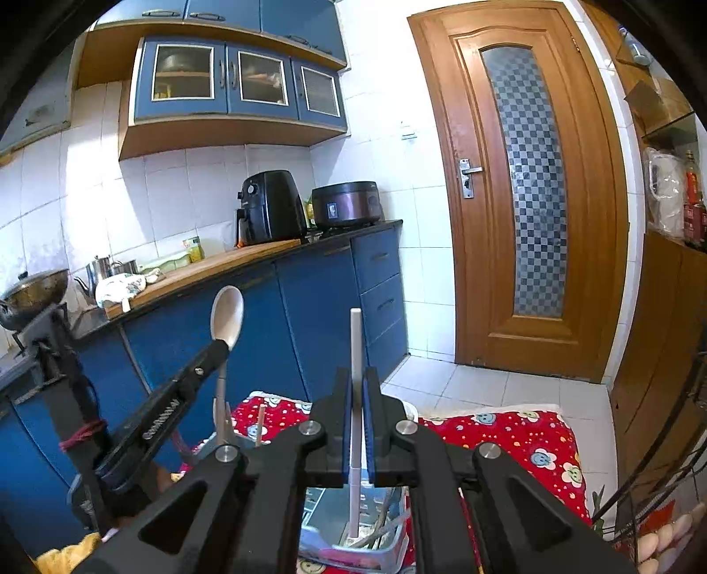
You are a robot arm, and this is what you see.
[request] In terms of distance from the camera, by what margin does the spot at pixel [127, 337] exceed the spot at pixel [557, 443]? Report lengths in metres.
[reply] 0.176
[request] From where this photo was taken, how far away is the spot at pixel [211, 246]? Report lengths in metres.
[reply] 1.042
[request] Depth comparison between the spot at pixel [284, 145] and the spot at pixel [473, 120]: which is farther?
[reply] spot at pixel [284, 145]
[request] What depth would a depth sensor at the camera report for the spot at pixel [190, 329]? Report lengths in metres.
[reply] 0.563
